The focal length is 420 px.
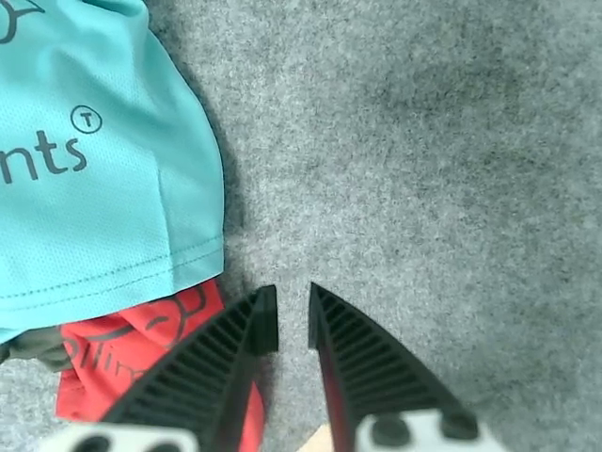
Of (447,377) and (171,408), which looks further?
(447,377)

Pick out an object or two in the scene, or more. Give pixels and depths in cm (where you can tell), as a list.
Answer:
- teal shirt (93, 169): 17.6 cm
- red shirt (141, 363)

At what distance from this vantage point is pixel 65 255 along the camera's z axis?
6.58 inches

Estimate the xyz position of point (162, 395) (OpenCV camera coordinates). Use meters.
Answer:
(-0.028, 0.034, 0.086)

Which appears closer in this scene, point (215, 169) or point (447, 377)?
point (215, 169)

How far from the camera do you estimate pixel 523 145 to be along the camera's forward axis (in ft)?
0.735

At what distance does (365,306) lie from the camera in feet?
0.804

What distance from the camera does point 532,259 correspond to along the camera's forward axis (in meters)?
0.235

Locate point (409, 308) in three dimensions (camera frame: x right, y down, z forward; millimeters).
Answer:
(63, 46, 244)

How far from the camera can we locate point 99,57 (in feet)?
0.601

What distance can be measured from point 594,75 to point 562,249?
0.298 ft

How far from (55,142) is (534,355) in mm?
265

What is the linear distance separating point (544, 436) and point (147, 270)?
0.243m

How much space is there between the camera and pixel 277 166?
0.765 feet

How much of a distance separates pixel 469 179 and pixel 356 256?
0.243 ft

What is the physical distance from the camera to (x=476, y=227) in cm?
23.4

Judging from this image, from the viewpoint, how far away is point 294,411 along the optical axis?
26.0 cm

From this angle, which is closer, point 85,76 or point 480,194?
point 85,76
